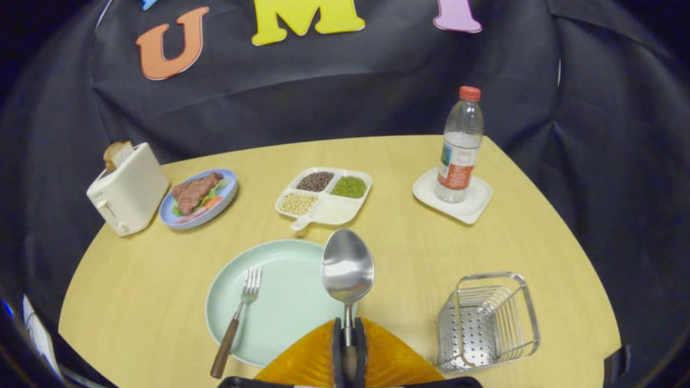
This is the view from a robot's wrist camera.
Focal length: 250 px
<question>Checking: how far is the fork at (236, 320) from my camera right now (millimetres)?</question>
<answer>245 mm.</answer>
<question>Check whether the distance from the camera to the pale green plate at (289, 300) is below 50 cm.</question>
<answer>Yes.</answer>
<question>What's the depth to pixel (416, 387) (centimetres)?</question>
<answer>5.4 cm.</answer>
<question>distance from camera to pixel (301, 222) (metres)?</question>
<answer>0.409 m.</answer>
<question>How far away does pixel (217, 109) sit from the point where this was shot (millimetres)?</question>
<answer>754 mm.</answer>
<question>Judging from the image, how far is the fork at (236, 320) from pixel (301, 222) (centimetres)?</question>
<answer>21.2 cm.</answer>
